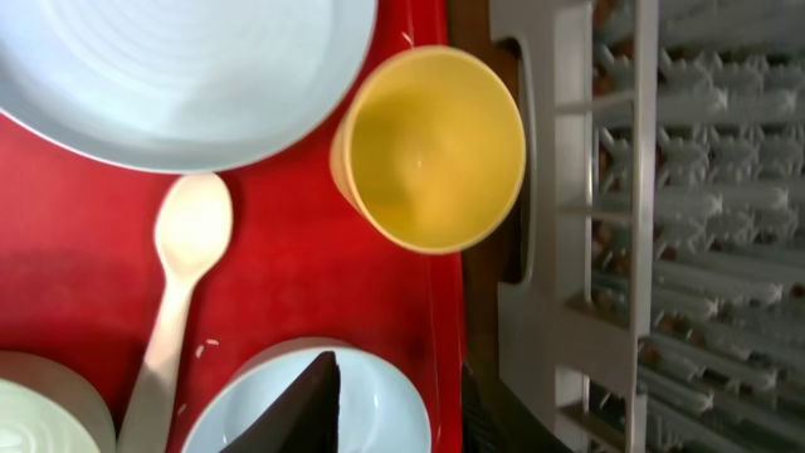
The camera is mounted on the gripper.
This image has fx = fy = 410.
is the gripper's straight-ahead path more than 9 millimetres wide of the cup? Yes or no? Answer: Yes.
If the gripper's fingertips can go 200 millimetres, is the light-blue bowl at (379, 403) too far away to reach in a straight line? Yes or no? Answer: No.
